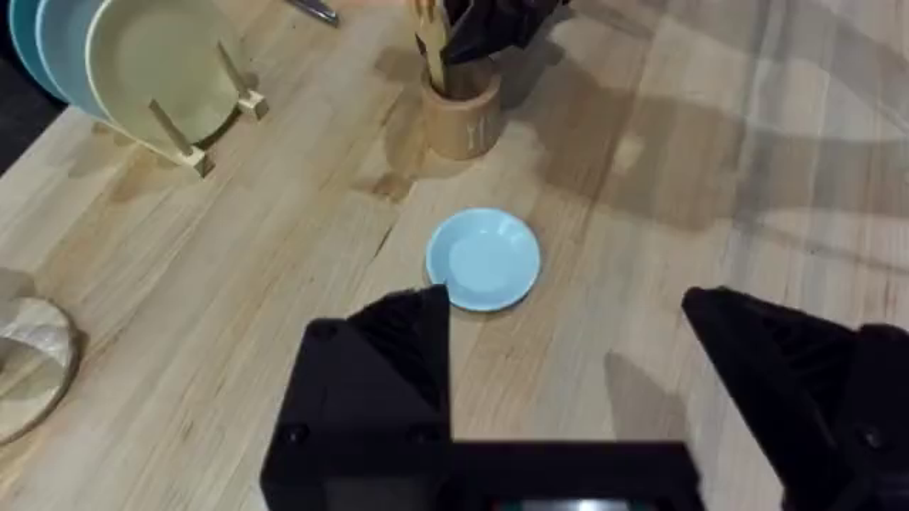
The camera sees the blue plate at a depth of 36.5 cm.
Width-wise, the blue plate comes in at 7.9 cm.
